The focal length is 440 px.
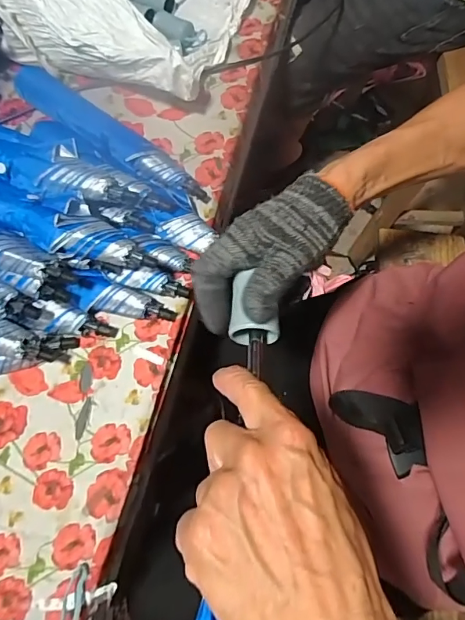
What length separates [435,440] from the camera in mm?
338

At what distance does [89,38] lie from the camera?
0.548 meters

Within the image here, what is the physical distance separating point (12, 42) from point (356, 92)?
1132 mm

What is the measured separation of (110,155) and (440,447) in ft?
1.725

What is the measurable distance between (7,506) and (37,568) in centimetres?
6.9

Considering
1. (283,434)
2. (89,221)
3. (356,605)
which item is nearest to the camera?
(356,605)

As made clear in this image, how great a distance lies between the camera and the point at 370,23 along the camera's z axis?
69.7cm

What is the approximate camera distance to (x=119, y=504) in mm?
529

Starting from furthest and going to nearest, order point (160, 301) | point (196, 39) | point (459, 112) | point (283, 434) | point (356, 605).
point (196, 39)
point (160, 301)
point (459, 112)
point (283, 434)
point (356, 605)

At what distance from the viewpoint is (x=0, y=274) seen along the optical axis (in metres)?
0.524

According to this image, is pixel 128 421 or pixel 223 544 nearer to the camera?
pixel 223 544

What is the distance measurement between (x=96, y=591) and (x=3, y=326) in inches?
11.42

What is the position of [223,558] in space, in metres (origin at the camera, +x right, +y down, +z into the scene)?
(-0.002, 0.109, 0.228)

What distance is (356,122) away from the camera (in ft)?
4.579

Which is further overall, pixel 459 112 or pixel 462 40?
pixel 462 40

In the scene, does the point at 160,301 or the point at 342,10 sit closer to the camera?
the point at 160,301

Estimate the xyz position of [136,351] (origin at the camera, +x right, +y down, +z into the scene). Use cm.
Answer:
(-11.1, 3.9, 56.2)

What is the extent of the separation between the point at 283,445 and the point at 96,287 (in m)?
0.372

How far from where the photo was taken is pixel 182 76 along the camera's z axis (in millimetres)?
546

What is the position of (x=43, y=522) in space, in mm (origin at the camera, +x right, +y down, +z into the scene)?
(-192, 210, 534)

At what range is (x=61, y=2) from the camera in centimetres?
56.0

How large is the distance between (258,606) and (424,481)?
0.234 m

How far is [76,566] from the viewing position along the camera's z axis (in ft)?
1.710
